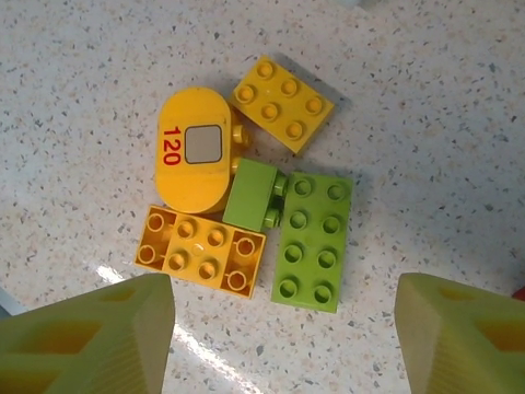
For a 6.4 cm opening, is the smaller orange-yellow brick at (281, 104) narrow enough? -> yes
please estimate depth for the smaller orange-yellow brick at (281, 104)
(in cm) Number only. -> 22.1
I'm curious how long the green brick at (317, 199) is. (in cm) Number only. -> 6.3
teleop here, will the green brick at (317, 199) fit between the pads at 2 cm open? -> no
